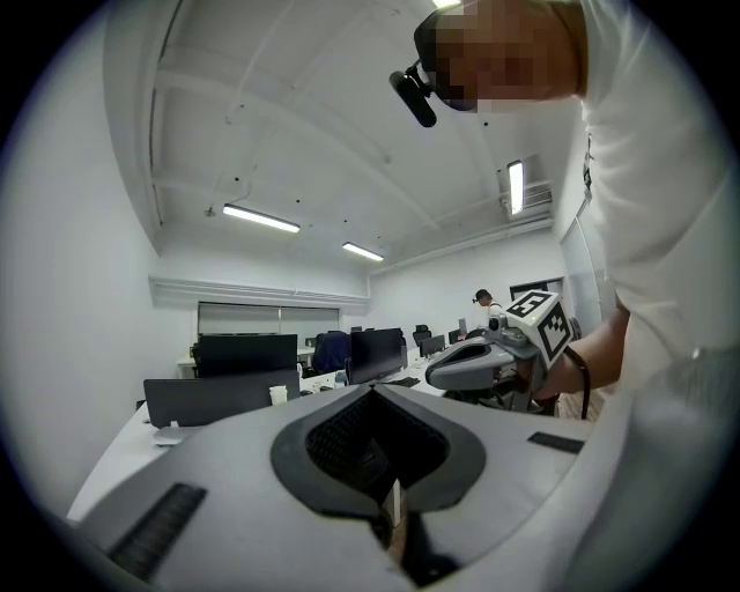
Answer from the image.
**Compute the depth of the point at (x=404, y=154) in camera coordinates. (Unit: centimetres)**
224.0 cm.

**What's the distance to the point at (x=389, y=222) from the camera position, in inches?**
160.3 in.

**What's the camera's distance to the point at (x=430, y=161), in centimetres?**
235.6 cm.

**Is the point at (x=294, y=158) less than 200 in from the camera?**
Yep.

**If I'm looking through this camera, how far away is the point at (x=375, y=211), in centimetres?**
361.2 cm.

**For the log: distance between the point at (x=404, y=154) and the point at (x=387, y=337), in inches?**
105.8 in.

